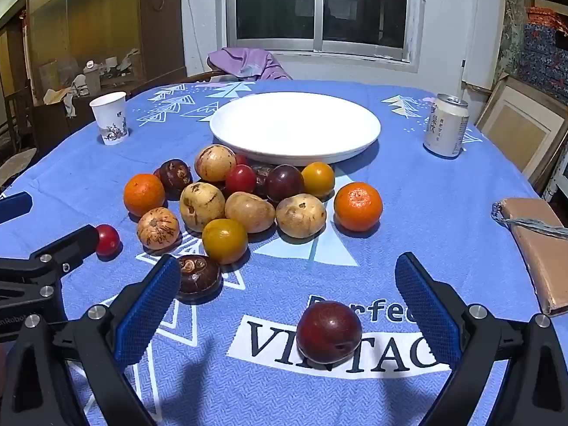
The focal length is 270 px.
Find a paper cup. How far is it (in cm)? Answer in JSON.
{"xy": [109, 108], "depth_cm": 37.4}
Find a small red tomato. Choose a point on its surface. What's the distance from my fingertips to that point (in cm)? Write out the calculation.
Where the fingertips would meet: at (291, 254), depth ≈ 12.9 cm
Small red tomato: at (240, 179), depth ≈ 25.4 cm
Ahead = object depth - fingertip depth = 25.4 - 12.9 = 12.5 cm
Right of the fingertips ≈ -4.8 cm
Down from the fingertips ≈ -3.8 cm
Straight-line distance = sqrt(ahead^2 + right^2 + down^2) = sqrt(12.5^2 + (-4.8)^2 + (-3.8)^2) = 13.9 cm
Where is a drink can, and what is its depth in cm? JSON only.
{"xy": [447, 122], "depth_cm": 34.3}
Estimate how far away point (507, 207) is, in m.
0.244
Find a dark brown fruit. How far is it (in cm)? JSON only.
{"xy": [329, 330], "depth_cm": 13.0}
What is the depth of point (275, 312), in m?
0.176
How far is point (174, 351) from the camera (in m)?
0.139
